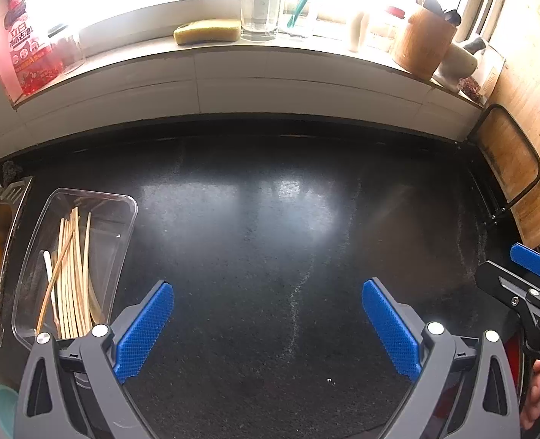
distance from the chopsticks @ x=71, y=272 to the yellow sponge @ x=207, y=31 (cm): 41.5
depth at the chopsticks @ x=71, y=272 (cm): 24.6
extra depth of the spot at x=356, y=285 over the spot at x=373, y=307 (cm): 20.7
